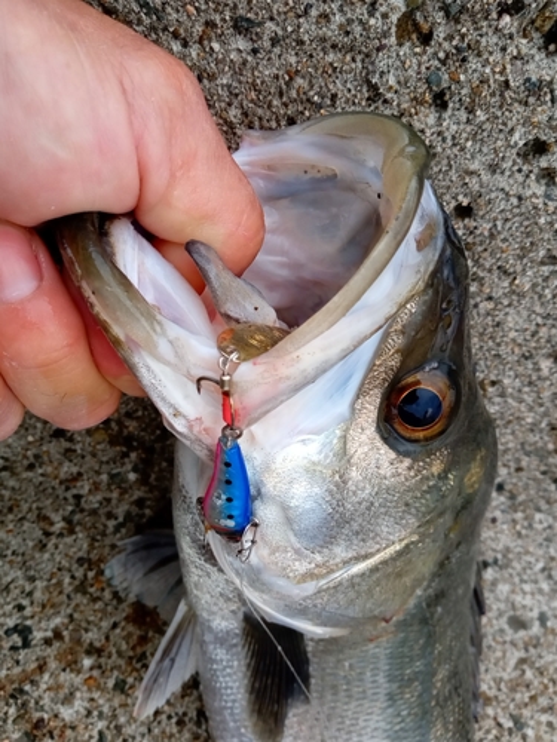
Report the longest visible dimension of the fishing lure @ (227, 471). Report lengths in cm. Return JSON. Answer: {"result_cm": 5.0}
